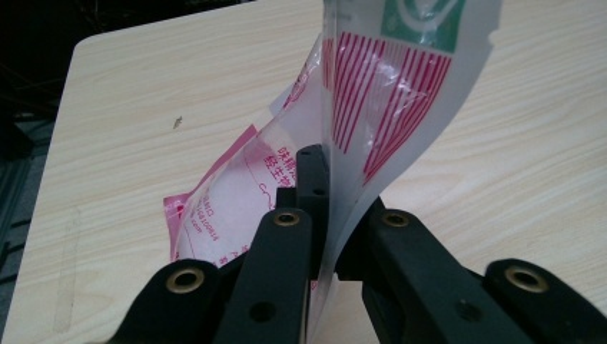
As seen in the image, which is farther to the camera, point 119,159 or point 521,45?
point 521,45

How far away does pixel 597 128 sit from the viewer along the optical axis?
0.244 metres

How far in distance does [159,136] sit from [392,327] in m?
0.256

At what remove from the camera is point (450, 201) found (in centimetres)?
21.1

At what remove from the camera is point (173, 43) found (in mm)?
369

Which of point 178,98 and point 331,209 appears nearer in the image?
point 331,209

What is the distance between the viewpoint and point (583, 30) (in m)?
0.334

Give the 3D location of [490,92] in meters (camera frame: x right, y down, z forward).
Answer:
(0.169, -0.072, 0.278)

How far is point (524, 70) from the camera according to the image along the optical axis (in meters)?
0.295

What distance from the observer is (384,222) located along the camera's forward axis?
0.076m

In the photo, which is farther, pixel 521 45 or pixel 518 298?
pixel 521 45

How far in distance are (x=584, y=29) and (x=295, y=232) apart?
43.8 centimetres

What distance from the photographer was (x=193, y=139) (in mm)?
263

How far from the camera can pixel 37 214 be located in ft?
0.739

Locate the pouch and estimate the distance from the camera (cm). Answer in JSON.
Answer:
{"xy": [372, 108], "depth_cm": 8.3}

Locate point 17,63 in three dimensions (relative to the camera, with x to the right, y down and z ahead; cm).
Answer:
(-99.5, -37.8, 107.6)

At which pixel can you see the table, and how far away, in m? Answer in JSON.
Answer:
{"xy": [145, 108], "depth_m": 0.295}

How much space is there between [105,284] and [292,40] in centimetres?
29.6

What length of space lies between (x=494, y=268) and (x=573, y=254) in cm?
17.6
